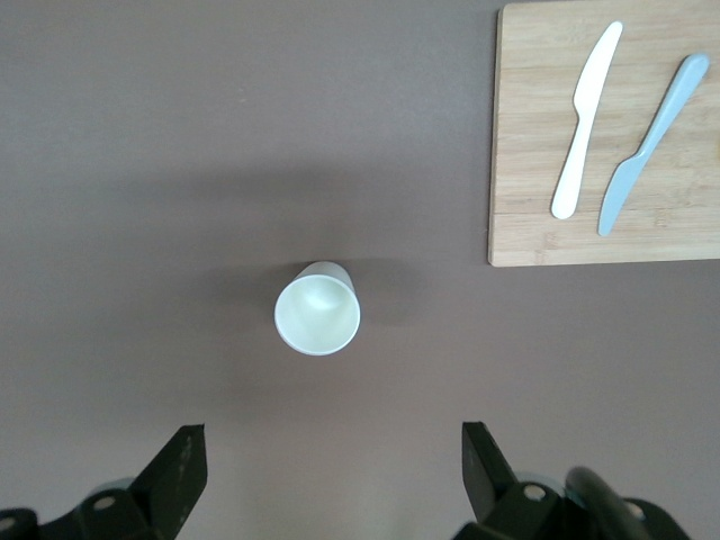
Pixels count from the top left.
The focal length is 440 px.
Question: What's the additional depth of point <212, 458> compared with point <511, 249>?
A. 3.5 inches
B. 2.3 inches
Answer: A

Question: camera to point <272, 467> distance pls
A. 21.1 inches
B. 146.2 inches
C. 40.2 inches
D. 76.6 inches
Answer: A

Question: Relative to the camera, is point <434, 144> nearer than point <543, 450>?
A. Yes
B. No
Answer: A

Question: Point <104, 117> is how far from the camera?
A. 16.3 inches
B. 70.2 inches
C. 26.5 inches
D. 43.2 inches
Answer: A

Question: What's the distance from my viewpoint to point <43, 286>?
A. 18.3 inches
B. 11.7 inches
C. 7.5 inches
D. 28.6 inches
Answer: A

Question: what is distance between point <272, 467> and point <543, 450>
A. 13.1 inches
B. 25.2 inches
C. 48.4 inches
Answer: A

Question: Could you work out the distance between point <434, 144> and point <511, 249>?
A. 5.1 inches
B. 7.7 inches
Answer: A

